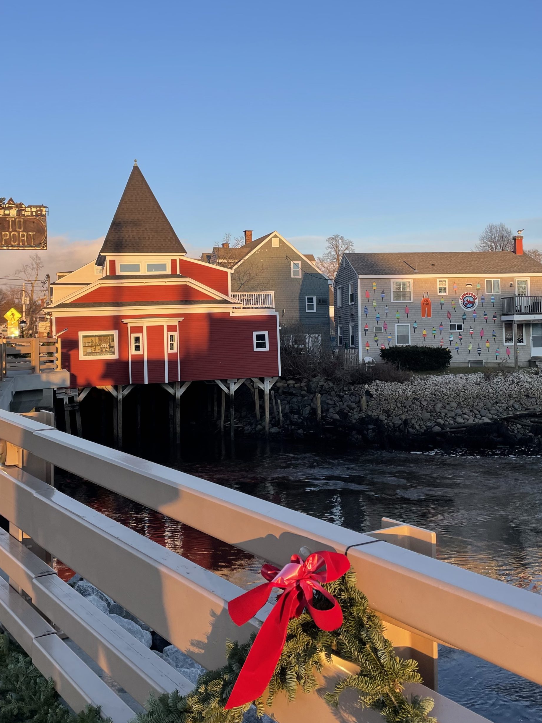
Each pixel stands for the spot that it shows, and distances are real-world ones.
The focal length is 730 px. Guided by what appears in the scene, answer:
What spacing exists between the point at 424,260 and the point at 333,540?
4327 cm

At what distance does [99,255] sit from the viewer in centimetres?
3390

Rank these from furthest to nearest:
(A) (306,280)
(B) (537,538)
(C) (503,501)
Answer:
1. (A) (306,280)
2. (C) (503,501)
3. (B) (537,538)

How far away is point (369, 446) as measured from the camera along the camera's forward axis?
28885 mm

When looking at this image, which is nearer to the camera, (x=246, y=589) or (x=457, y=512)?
(x=246, y=589)

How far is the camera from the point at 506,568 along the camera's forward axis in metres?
14.0

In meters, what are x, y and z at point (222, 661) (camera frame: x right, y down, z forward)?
(-0.11, 0.69, 1.71)

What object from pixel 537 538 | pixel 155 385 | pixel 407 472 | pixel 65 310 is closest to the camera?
pixel 537 538

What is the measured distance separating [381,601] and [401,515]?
57.6ft

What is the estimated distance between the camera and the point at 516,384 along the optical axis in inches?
1402

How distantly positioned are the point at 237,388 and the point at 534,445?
14.0m

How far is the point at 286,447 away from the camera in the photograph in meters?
29.2

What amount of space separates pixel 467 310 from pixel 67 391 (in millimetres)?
23524

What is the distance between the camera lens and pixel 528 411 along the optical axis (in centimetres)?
3130

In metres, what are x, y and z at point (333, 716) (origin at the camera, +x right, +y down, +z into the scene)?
(0.12, 0.66, 1.40)

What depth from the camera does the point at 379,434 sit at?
30.1m

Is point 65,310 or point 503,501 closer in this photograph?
point 503,501

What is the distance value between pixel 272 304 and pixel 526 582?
2354 cm

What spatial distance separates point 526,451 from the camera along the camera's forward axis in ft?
88.9

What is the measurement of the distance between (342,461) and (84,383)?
10.6m

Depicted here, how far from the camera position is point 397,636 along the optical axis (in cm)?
135

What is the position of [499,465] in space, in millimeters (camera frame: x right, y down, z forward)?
(7533, 3433, 24713)

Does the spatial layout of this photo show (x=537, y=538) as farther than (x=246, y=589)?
Yes
